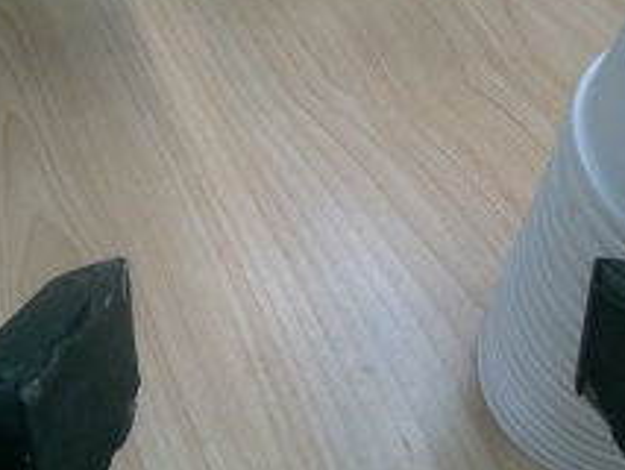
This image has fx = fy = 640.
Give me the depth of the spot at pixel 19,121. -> 26.2 cm
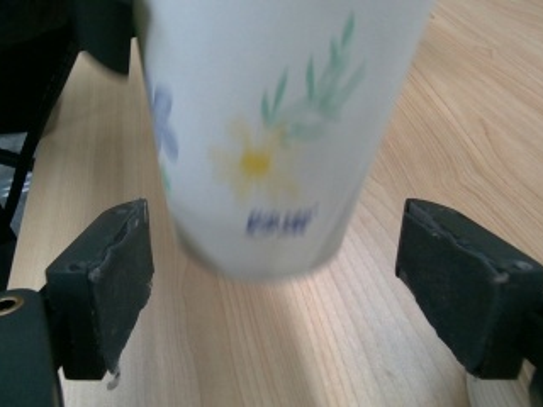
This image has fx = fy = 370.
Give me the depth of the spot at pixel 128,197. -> 26.8 cm
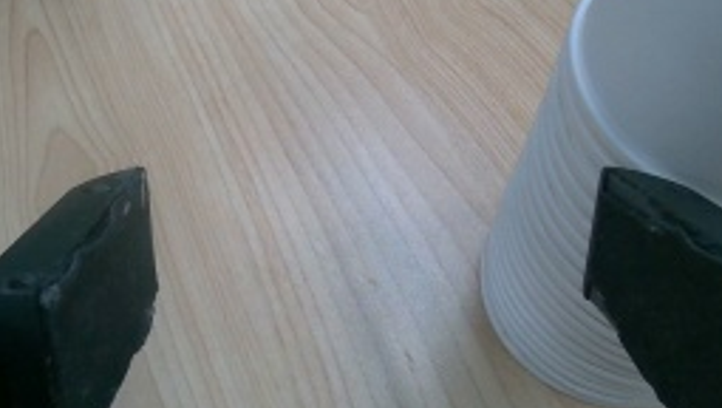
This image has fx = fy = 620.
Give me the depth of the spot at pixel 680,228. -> 7.9 cm
